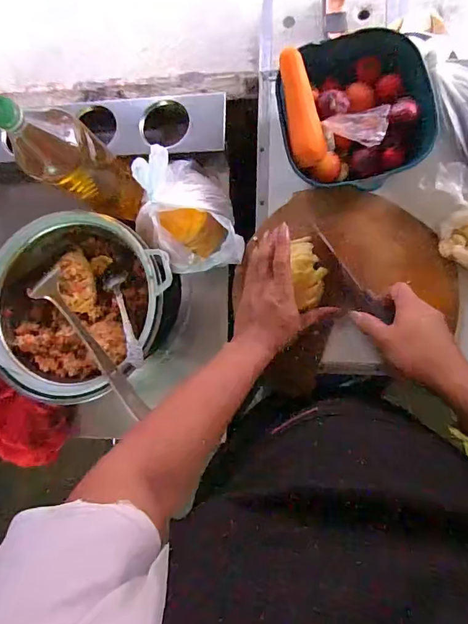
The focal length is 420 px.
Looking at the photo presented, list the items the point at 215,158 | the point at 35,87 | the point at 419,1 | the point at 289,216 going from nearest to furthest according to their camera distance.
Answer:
the point at 289,216
the point at 215,158
the point at 35,87
the point at 419,1

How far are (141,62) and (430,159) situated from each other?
1.943 metres

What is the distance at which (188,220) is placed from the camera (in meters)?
0.638

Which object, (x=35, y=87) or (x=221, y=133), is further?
(x=35, y=87)

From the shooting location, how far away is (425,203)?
2.008ft

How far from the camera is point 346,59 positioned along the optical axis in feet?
1.933

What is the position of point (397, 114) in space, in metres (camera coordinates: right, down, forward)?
(0.222, -0.268, 0.551)

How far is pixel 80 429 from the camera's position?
74.7 cm

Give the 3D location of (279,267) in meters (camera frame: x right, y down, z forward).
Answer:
(0.063, -0.062, 0.575)

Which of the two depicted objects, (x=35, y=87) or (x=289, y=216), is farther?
(x=35, y=87)

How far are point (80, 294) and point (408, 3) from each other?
7.335 feet

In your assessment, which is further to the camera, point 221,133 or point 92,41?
point 92,41

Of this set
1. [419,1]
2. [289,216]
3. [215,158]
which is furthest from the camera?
[419,1]

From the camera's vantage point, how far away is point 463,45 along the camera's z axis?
2.003 m

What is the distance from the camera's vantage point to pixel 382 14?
6.010ft

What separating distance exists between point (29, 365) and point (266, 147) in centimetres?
50.5

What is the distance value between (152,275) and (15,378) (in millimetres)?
243

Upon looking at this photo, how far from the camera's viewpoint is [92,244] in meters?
0.684

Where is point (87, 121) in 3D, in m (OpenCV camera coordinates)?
(-0.239, -0.312, 0.673)

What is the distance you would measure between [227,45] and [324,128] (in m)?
1.764

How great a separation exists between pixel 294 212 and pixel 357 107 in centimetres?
17.5

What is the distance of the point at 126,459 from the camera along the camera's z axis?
390 millimetres

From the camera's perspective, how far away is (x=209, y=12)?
79.79 inches
